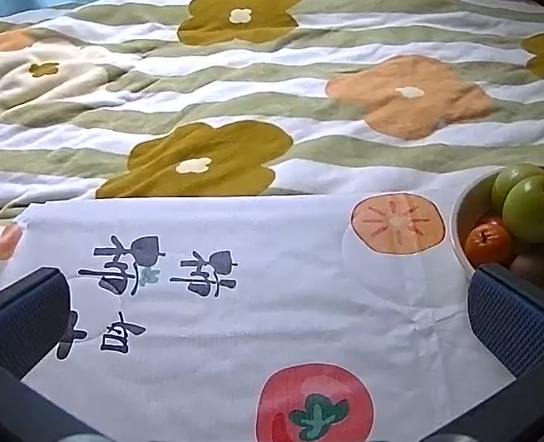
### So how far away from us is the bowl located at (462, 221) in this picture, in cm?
~49.9 cm

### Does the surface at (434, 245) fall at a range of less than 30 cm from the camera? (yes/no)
no

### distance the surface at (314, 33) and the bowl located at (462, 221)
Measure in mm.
~848 mm

